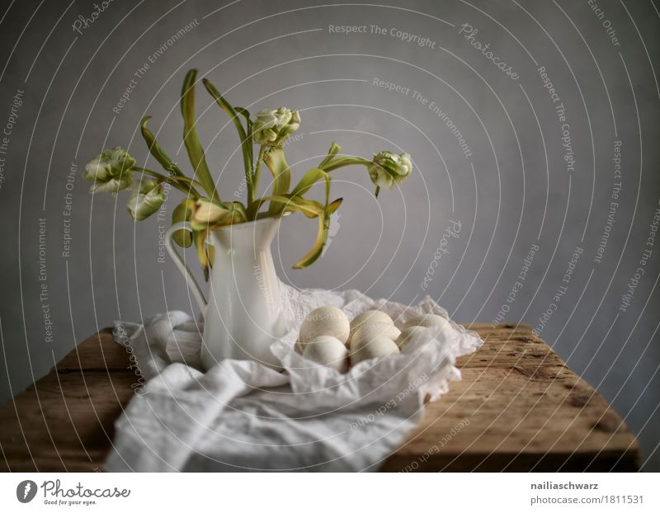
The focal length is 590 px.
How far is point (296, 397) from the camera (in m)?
0.538
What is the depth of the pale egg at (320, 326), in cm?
62.1
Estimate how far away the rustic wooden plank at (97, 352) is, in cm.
70.6
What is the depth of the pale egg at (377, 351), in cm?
59.4
